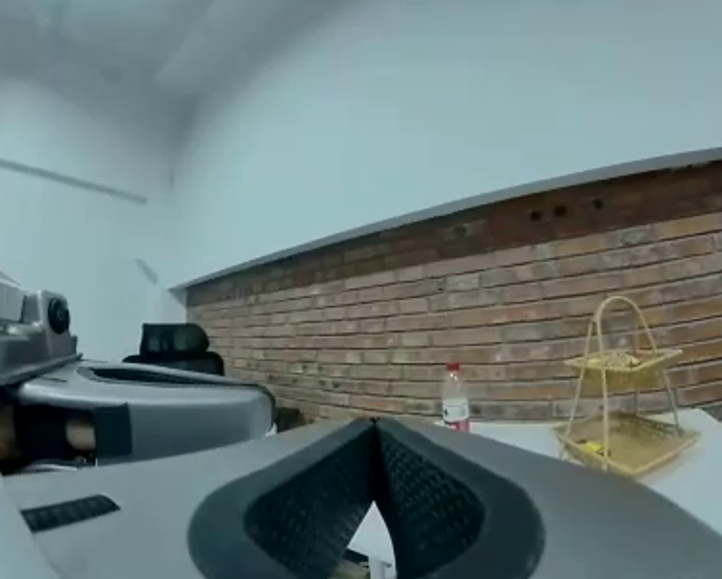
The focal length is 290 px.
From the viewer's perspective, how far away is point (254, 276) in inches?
59.80

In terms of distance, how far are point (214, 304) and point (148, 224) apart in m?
0.923

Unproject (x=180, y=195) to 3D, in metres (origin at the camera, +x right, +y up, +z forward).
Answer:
(-1.380, 0.703, 1.971)

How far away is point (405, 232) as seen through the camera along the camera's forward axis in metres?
1.019

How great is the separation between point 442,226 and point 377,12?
1.084m

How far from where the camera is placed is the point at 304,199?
115.5 cm

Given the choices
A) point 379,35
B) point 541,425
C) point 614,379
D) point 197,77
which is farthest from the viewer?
point 197,77

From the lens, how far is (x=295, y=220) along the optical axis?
117.8cm

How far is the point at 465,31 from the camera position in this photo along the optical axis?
2.568 ft

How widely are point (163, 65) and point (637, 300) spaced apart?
3141 mm

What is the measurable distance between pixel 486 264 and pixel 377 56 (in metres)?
0.955

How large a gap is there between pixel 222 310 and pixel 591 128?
1.915m

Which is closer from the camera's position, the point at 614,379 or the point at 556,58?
the point at 614,379

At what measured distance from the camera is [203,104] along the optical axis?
1.993m

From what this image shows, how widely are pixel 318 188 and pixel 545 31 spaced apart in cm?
98.5

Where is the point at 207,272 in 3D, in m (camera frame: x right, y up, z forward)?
(-0.896, 0.097, 1.591)

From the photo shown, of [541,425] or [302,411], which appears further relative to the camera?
[302,411]

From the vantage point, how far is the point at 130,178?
181.7cm

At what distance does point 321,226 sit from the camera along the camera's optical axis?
108.7 cm

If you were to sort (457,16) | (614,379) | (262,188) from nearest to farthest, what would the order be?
(614,379) → (457,16) → (262,188)

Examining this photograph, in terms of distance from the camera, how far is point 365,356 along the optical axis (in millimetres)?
1078

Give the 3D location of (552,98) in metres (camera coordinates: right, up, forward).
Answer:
(0.537, 0.541, 0.631)

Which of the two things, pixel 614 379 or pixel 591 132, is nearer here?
pixel 614 379
